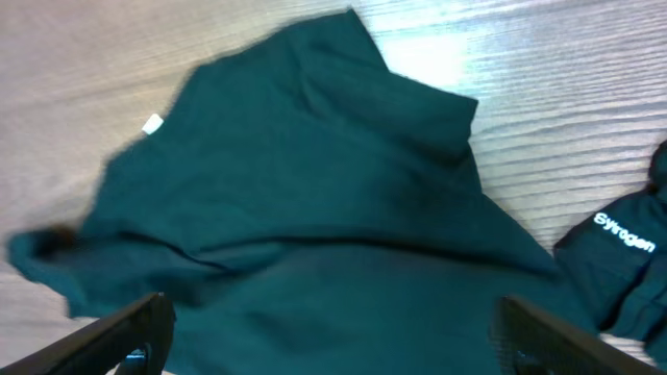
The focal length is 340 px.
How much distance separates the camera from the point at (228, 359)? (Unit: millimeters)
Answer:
381 millimeters.
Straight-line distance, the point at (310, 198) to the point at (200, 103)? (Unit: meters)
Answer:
0.149 meters.
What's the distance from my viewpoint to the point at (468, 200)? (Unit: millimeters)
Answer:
296 millimeters.
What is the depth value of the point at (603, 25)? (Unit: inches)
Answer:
10.0 inches.
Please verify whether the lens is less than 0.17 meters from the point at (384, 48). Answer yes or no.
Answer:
No.
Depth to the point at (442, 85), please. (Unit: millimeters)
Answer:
289 millimeters.
